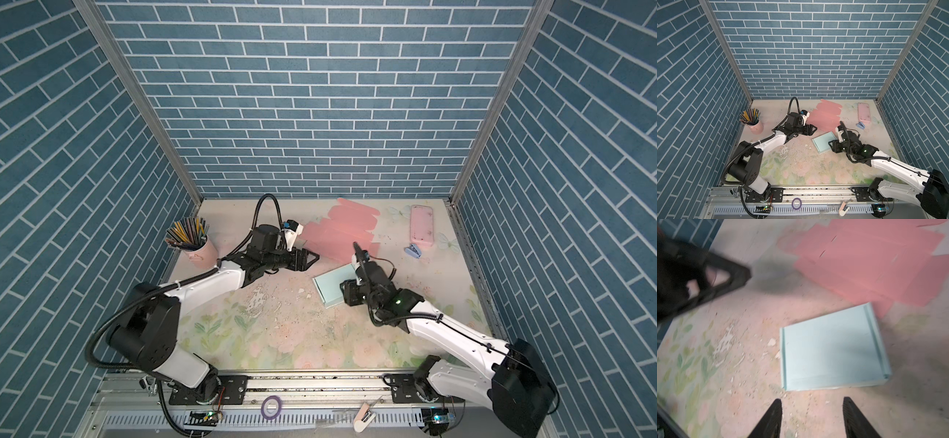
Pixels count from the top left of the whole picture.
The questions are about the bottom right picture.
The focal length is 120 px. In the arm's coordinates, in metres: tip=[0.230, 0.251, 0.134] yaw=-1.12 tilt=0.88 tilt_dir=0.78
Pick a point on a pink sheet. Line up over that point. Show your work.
Pink sheet: pixel (875, 262)
Spot straight below the gripper: (837, 391)
Offset right in the picture: about 0.093 m
Offset up in the picture: about 0.223 m
Picture right, in the arm's axes = (cos(yaw), sin(yaw)) = (cos(-1.12), sin(-1.12)) = (0.436, -0.900)
Picture up, in the arm's axes = (-sin(yaw), cos(yaw)) = (0.900, 0.436)
Move = offset right * picture right + offset up * picture up = 0.093 * (0.436, -0.900) + 0.223 * (0.900, 0.436) = (0.241, 0.014) m
New position = tip + move = (0.230, 0.251) + (0.241, 0.014) = (0.471, 0.265) m
Length of the move = sqrt(0.241^2 + 0.014^2) = 0.241 m
Already lined up (within 0.02 m)? 0.241 >= 0.02, so no
